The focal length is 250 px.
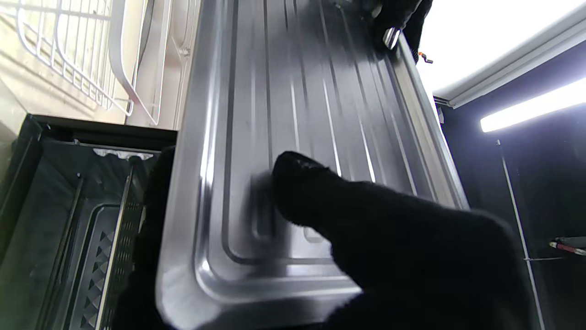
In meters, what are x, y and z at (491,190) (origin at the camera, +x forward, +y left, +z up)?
(2.201, -1.856, -0.232)

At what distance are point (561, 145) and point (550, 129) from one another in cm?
13.5

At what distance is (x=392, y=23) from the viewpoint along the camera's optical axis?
213 millimetres

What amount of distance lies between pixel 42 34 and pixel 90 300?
31.0 cm

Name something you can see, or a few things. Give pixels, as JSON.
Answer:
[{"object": "tray", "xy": [284, 114]}]

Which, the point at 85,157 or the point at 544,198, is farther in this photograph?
the point at 544,198

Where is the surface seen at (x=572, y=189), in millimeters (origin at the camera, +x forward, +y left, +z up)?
(1779, -2112, -184)

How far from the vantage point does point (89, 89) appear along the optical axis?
35.4 cm

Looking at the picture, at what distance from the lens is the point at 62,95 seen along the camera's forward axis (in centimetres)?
29.9

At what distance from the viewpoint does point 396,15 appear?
0.21 meters

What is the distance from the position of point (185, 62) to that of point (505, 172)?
2585 mm

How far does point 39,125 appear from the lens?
8.46 inches

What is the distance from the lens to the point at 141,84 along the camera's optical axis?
0.62m

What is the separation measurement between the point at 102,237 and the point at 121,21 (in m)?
0.28

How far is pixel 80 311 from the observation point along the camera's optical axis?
11.75 inches

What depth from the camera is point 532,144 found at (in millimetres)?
1894

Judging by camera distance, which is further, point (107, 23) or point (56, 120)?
point (107, 23)

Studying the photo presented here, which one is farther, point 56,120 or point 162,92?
point 162,92
